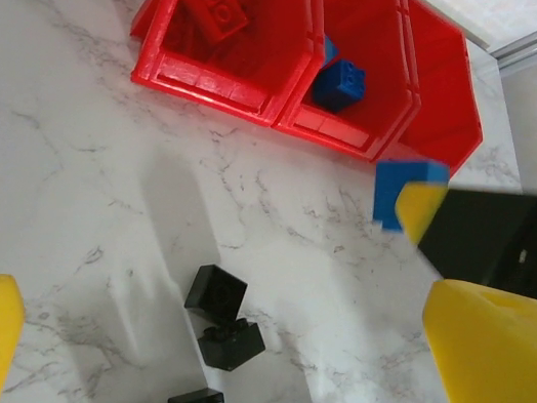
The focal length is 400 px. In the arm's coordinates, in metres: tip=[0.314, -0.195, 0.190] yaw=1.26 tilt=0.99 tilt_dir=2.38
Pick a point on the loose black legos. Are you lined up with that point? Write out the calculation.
Loose black legos: pixel (217, 290)
Spot straight below the gripper: (57, 303)
Error right in the image ~ 0.098 m
Error up in the image ~ 0.010 m
Image right, in the arm's axes = (cos(yaw), sin(yaw)) = (cos(1.26), sin(1.26)) = (0.306, 0.952)
Image up, in the arm's axes = (-sin(yaw), cos(yaw)) = (-0.952, 0.306)
Move = error right * image right + error up * image up = 0.098 * (0.306, 0.952) + 0.010 * (-0.952, 0.306) = (0.020, 0.096) m
Target = tip + move = (0.314, -0.195) + (0.020, 0.096) = (0.334, -0.099) m
Distance to move = sqrt(0.020**2 + 0.096**2) = 0.098 m
Lined up (within 0.02 m)? 0.098 >= 0.02, so no
